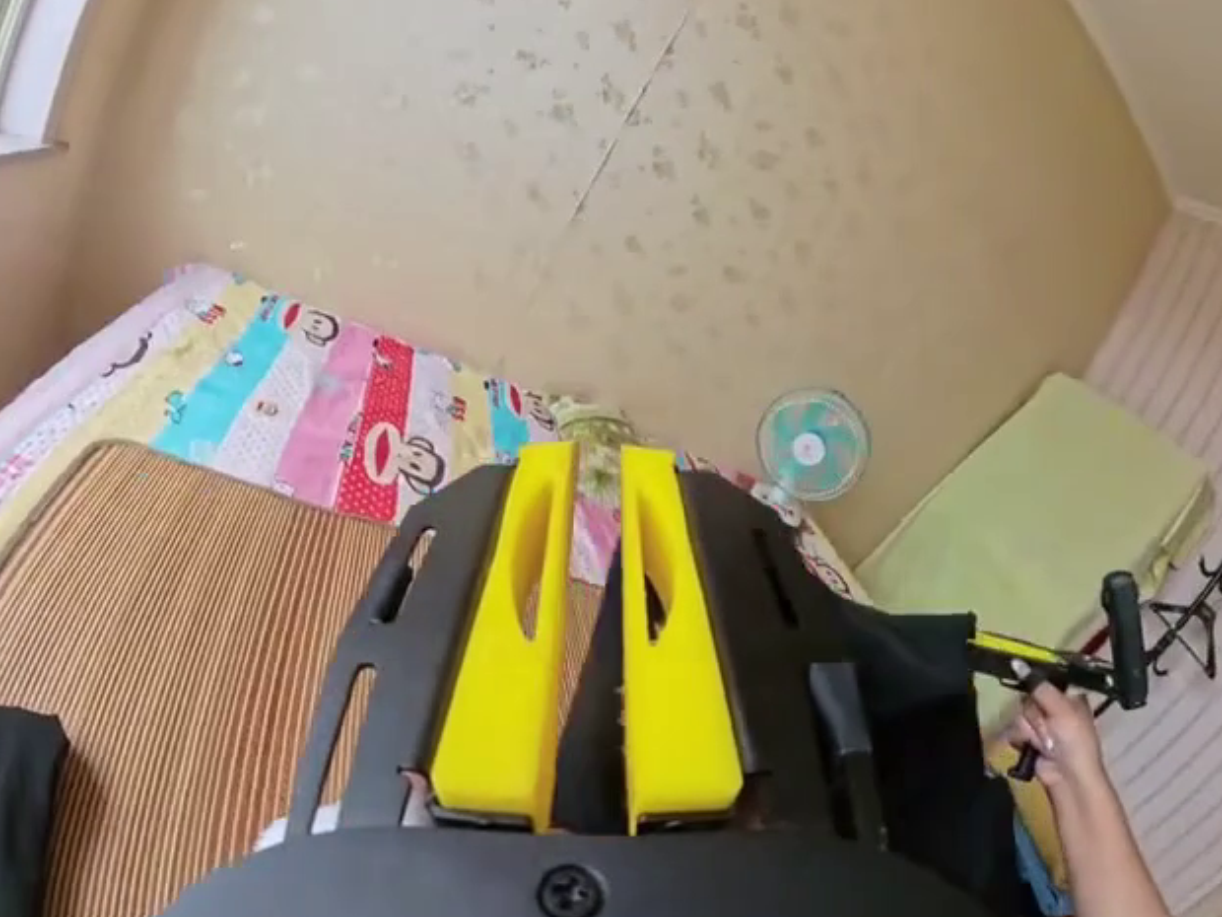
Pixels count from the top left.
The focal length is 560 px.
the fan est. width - 0.45 metres
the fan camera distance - 2.15 metres
